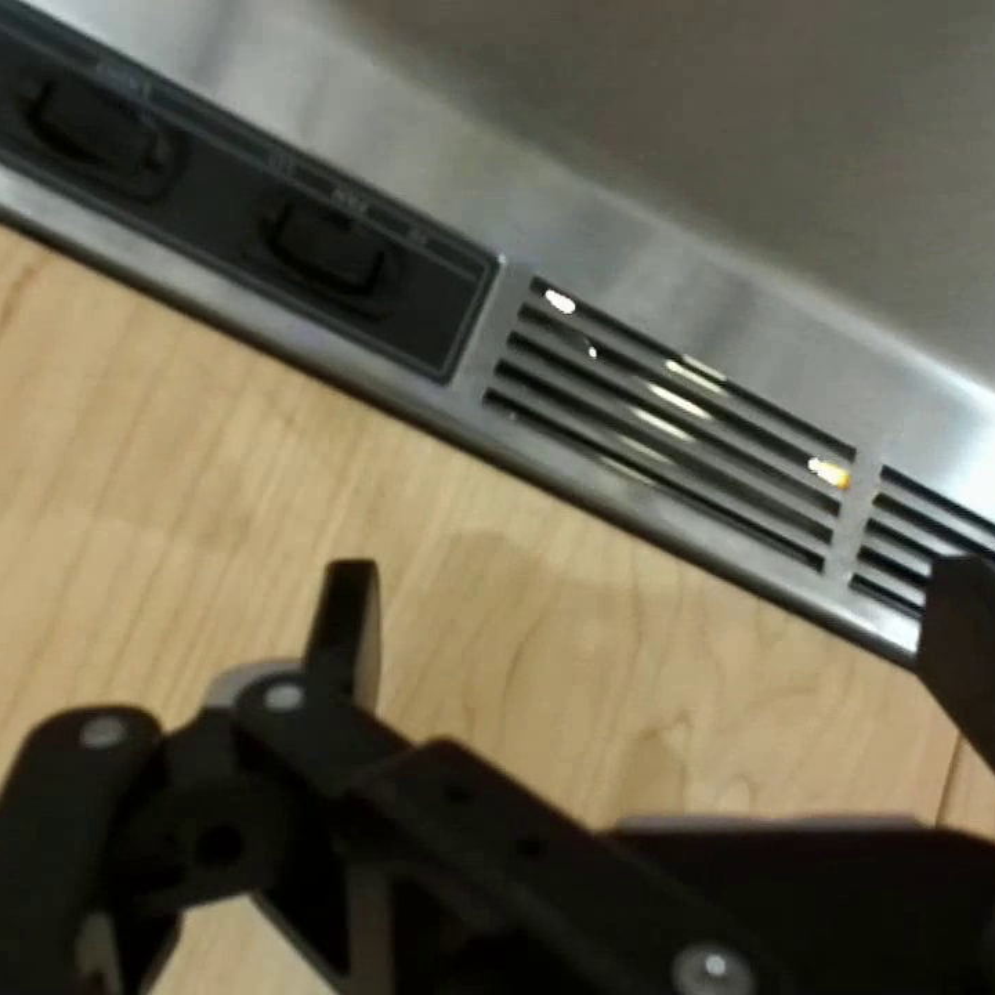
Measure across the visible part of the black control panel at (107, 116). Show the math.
Real size ≈ 3.0 cm
Endpoints: (67, 197), (136, 61)
Size in pixels = sqrt((136 - 67)^2 + (197 - 61)^2) = 153 px
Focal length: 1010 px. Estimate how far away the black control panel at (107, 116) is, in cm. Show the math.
Distance = focal length * real size / size in pixels = 1010 * 3.0 / 153 = 19.8 cm
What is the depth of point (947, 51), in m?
0.178
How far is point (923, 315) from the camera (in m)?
0.226
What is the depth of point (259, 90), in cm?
20.1
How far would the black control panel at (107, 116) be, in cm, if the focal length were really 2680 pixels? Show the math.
Distance = focal length * real size / size in pixels = 2680 * 3.0 / 153 = 52.5 cm
